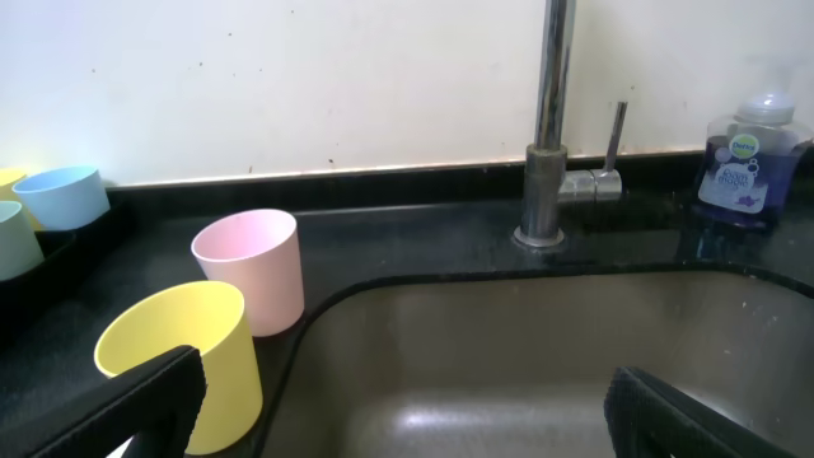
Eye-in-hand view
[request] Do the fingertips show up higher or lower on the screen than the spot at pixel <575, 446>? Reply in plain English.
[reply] In the image, the fingertips appear higher than the spot at pixel <575, 446>.
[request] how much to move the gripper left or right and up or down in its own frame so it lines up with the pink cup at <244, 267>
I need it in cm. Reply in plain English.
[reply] The sideways and vertical offset from the gripper's axis to the pink cup at <244, 267> is 12 centimeters to the left and 8 centimeters down.
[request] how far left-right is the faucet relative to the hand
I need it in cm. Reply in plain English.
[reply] Just about 13 centimeters to the right.
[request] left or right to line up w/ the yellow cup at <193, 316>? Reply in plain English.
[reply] For the yellow cup at <193, 316>, it's left.
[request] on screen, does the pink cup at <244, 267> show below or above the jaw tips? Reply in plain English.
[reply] The pink cup at <244, 267> appears above the jaw tips in the photo.
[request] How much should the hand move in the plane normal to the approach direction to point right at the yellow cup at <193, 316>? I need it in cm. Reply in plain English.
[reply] It's 14 centimeters to the left and 10 centimeters down.
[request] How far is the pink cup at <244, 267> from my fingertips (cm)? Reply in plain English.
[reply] About 23 centimeters straight-line.
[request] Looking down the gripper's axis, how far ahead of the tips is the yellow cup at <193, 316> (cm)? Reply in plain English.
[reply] Around 13 centimeters forward.
